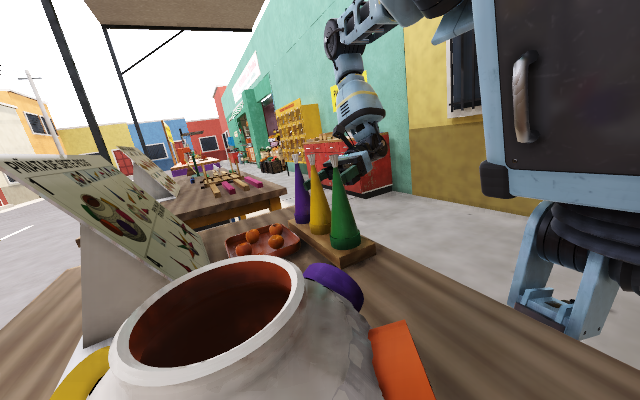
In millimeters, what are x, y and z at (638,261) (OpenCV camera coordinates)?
(356, 69, 275)

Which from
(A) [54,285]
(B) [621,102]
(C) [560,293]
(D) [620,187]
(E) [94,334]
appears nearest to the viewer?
(B) [621,102]

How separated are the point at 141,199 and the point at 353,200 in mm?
3261

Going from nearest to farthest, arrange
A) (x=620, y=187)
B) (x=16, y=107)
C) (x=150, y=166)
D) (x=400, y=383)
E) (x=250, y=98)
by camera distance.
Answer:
(x=400, y=383), (x=620, y=187), (x=150, y=166), (x=250, y=98), (x=16, y=107)

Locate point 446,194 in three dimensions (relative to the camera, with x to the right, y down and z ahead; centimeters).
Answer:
(153.8, -6.7, 299.0)

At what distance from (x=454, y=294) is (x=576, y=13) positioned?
31.9 cm

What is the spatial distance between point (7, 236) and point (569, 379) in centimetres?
816.1

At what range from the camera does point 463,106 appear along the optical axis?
8.035 ft

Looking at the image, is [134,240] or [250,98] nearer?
[134,240]

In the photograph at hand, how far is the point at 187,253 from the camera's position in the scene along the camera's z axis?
0.455 meters

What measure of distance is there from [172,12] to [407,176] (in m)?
3.294

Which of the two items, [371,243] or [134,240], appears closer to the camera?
[134,240]

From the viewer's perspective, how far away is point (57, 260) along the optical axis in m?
3.131

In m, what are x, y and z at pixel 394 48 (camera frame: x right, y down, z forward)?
(0.947, -1.925, 3.126)

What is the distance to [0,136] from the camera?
11.745 meters

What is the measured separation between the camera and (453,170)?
282.7 centimetres

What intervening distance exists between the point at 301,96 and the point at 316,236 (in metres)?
5.869

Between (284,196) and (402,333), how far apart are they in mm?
4545

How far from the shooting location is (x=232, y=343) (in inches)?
8.84

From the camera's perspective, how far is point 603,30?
210 millimetres

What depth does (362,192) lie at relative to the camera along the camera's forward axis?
3563 millimetres

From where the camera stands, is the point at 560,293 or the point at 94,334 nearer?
the point at 94,334

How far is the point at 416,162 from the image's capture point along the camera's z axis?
327.3cm
